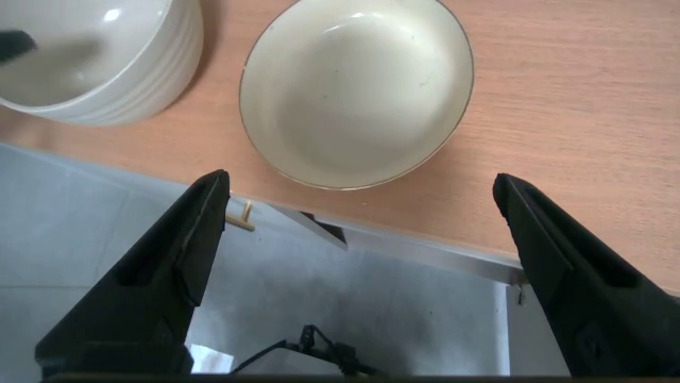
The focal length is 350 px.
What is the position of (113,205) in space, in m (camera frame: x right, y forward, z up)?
(-0.455, 0.696, -0.029)

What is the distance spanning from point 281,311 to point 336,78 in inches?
34.34

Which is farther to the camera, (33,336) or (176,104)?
(33,336)

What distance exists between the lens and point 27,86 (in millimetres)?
242

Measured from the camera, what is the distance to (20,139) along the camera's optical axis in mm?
306

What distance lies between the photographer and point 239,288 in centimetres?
104.4

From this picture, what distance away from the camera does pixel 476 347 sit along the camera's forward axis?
0.86m

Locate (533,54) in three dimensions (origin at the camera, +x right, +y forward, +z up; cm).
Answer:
(13.0, 23.5, 9.2)

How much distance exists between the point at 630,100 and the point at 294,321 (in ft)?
3.06

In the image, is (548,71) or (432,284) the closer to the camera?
(548,71)

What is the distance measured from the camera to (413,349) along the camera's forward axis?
89.3 centimetres

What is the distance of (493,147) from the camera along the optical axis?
22.2 cm

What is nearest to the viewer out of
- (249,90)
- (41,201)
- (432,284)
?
(249,90)

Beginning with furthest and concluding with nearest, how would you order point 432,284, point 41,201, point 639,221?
1. point 432,284
2. point 41,201
3. point 639,221

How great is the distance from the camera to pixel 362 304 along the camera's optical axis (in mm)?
947

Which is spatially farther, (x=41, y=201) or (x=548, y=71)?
(x=41, y=201)

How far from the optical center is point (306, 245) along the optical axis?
1.02 m

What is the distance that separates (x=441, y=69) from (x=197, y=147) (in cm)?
18.6

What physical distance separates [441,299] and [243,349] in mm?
578

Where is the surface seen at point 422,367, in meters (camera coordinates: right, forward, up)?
(0.206, 0.880, -0.444)

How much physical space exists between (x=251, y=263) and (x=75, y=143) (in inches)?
31.50

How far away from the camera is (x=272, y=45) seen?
27.1cm

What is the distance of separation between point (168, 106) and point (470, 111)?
0.760ft
